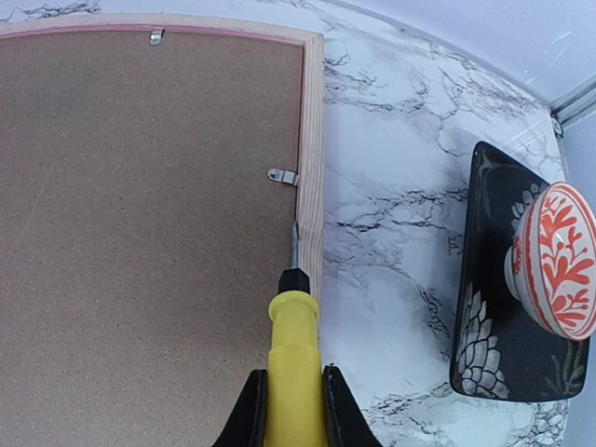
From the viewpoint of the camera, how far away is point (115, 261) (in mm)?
161

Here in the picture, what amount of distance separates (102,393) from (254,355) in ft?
0.298

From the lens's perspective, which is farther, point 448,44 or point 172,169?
point 448,44

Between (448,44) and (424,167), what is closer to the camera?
(424,167)

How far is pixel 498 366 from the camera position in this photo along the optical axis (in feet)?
0.613

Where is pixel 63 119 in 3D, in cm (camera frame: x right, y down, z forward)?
(-15.4, -6.9, 17.3)

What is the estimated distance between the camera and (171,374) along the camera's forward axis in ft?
0.499

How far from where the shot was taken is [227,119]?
196mm

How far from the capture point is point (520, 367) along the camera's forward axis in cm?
19.1

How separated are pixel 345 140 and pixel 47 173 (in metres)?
0.204

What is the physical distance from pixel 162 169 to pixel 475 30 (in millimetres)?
364

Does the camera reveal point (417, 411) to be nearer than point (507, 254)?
Yes

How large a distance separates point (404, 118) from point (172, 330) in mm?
226

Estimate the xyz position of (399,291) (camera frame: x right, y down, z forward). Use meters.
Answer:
(0.072, 0.046, 0.199)

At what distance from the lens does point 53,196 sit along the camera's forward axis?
16.0cm

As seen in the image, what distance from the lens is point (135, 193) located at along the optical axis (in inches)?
6.78

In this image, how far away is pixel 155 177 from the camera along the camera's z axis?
0.177 meters

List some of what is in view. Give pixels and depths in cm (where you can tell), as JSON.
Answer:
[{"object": "yellow screwdriver", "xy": [293, 353], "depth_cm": 8.8}, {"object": "red-and-white bowl", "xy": [560, 261]}, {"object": "black patterned tray", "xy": [484, 307], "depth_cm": 19.9}, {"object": "metal clip", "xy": [283, 177], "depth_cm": 19.2}]
